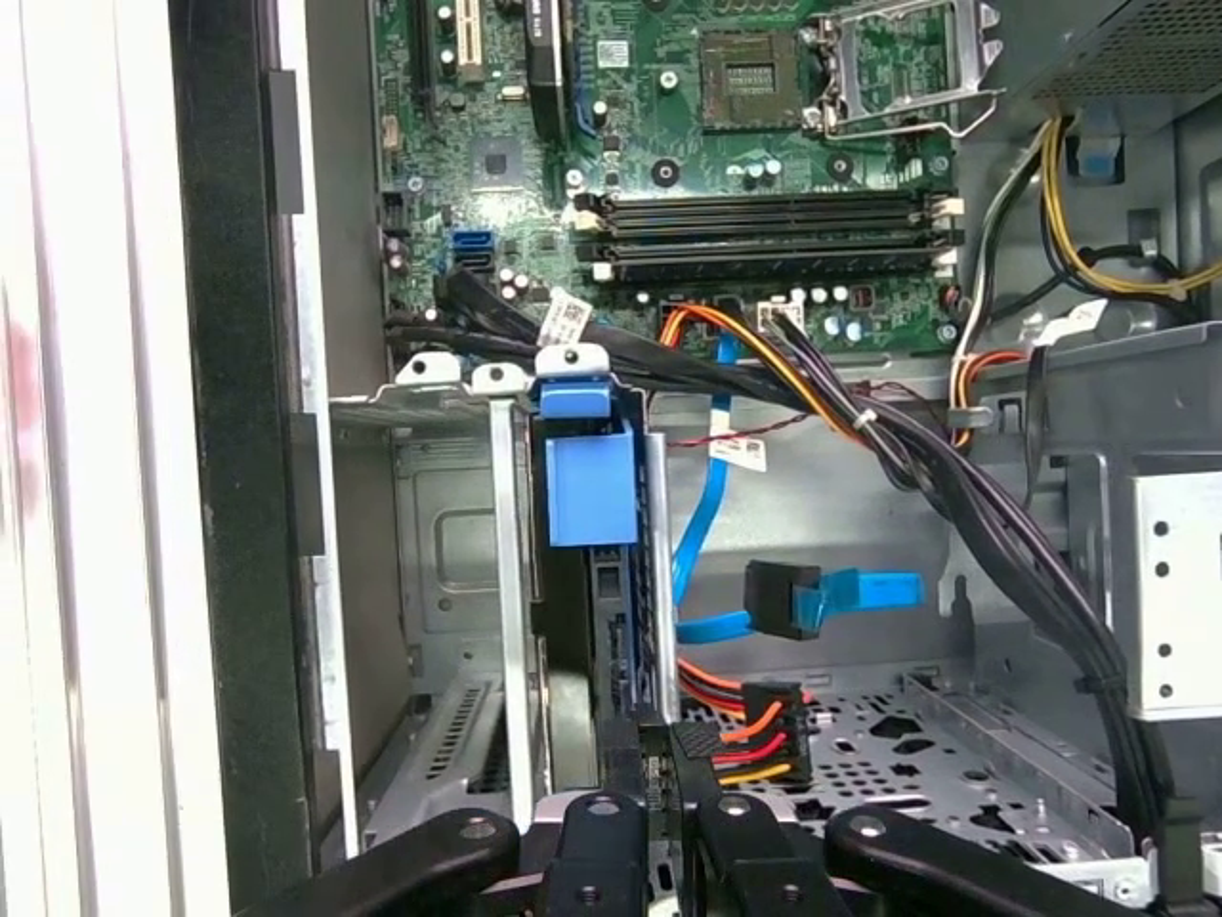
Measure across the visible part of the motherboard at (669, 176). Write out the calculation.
Physical span ≈ 24.3 cm
Endpoints: (380, 176), (953, 176)
Span in the image = 953 − 380 = 573 px
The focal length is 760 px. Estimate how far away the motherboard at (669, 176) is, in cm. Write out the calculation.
Depth = focal length × physical span ÷ span in the image = 760 × 24.3 ÷ 573 = 32.2 cm
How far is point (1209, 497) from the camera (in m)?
0.18
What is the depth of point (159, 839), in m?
0.34
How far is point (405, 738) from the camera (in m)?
0.28
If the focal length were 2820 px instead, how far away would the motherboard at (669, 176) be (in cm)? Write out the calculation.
Depth = focal length × physical span ÷ span in the image = 2820 × 24.3 ÷ 573 = 119.6 cm
